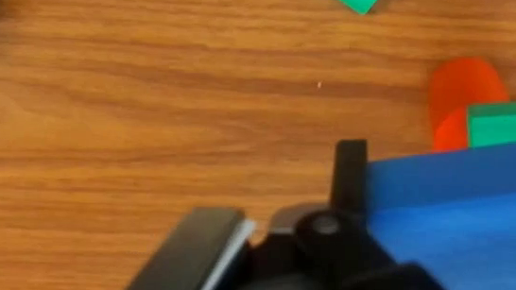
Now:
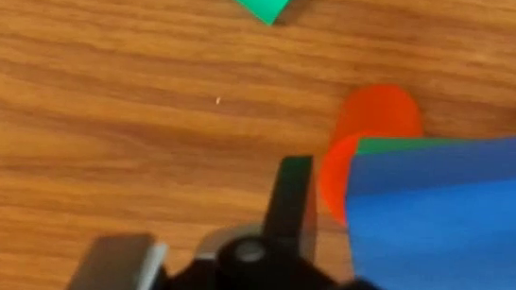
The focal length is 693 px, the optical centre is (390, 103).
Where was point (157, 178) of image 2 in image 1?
[269, 157]
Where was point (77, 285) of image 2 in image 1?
on the gripper
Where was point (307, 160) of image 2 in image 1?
on the gripper
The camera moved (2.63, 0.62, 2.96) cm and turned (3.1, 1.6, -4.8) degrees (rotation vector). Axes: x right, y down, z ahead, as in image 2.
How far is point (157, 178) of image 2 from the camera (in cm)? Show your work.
Match in image 1: (269, 157)
Lens distortion: small
Without the rotation = (269, 157) rotated by (-3.1, -1.6, 4.8) degrees = (243, 184)
Disparity in x = 243 − 157 = 86 px
Pixels from centre = 243 − 390 = -147 px
Depth = (focal length × move right − pixels from centre × move ahead) ÷ disparity = (693 × 2.63 − (-147) × 2.96) ÷ 86 = (1822.59 − (-435.12)) ÷ 86 = 2257.71 ÷ 86 = 26.3 cm
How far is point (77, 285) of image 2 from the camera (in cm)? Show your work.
Match in image 1: it moves with the camera, so can't triangulate
Depth ≈ 10.3 cm
